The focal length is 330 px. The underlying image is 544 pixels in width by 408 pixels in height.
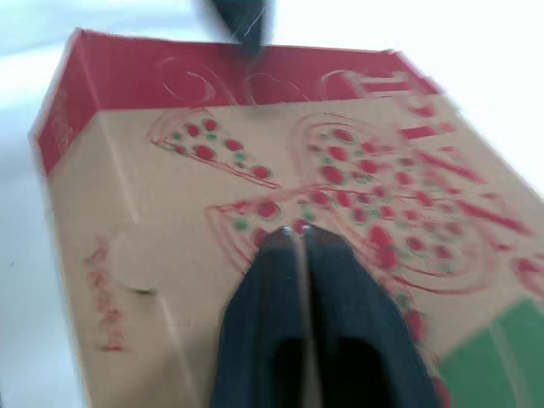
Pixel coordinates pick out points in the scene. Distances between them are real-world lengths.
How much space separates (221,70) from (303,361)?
137 mm

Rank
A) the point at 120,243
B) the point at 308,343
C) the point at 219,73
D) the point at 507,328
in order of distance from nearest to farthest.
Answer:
the point at 308,343, the point at 120,243, the point at 507,328, the point at 219,73

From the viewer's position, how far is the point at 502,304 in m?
0.130

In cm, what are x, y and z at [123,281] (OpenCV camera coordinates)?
(-4.0, 2.0, 8.8)

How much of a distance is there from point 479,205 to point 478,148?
0.176 feet

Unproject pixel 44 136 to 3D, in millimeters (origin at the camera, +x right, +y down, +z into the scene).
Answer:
(-98, -30, 142)

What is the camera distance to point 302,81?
0.576 ft

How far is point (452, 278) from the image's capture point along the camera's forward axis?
0.129 meters

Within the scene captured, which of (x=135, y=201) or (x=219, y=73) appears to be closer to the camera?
(x=135, y=201)

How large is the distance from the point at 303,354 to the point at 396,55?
0.234 m

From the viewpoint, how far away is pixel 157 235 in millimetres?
99

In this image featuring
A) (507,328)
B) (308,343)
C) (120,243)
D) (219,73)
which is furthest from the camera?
(219,73)

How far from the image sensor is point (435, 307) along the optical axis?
0.387 feet

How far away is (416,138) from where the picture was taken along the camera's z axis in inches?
7.21

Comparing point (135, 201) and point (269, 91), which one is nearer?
point (135, 201)

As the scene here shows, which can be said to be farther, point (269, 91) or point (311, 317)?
point (269, 91)

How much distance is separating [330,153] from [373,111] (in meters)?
0.053

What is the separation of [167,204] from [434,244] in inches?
4.20

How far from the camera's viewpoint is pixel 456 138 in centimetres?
19.7

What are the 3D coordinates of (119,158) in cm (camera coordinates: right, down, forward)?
(-5.1, -1.6, 11.0)

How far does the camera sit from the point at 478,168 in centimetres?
18.5

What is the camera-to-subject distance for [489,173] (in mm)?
186

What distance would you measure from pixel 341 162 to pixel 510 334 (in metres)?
0.092
